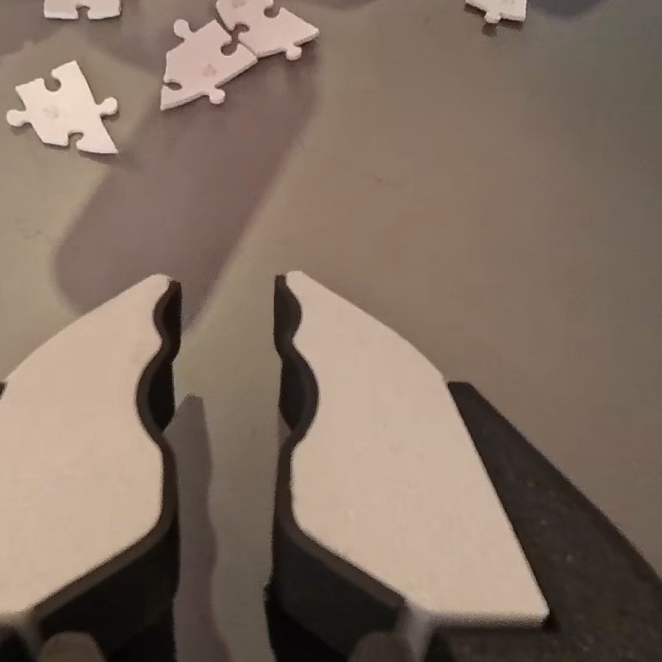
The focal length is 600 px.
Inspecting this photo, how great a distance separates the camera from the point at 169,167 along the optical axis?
0.195 metres

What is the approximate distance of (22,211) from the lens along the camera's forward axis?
18.0 centimetres

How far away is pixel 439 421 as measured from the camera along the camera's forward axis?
0.297 ft

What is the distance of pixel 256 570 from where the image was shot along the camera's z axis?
0.166m

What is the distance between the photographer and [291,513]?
0.073 metres

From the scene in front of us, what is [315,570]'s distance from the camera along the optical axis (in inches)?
2.76

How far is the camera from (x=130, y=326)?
0.102 m

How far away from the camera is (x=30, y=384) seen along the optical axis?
0.086m

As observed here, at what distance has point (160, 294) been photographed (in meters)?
0.112
